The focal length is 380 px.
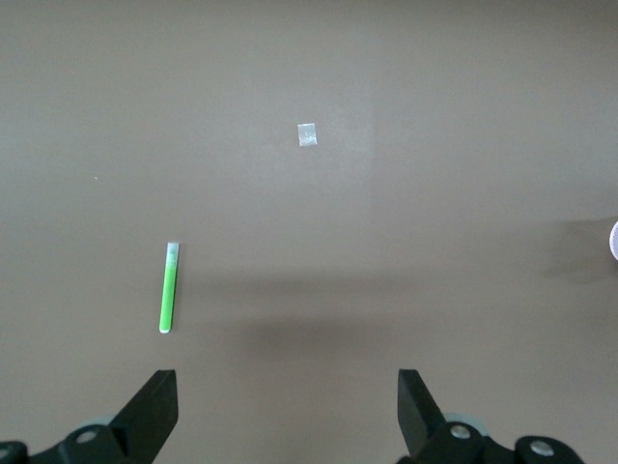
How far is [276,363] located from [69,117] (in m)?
0.455

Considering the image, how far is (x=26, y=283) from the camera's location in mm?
540

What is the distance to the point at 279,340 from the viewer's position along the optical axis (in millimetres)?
552

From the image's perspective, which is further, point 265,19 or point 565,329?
point 565,329

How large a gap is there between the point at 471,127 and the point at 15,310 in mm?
707

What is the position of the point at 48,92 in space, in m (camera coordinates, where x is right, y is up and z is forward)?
(-0.360, 0.196, 0.507)

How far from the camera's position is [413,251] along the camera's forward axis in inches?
21.17

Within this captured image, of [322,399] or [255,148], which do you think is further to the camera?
[322,399]

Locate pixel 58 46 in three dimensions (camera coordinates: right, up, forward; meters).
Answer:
(-0.341, 0.255, 0.500)

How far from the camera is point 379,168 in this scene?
52.2 cm

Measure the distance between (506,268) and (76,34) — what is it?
2.227 ft

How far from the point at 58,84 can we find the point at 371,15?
0.434 metres

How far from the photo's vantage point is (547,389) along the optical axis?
1.852 ft

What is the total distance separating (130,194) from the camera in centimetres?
52.4

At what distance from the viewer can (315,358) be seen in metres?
0.556

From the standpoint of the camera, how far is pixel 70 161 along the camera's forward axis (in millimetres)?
519

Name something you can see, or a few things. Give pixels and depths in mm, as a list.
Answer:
- green pen [169, 289]: 534 mm
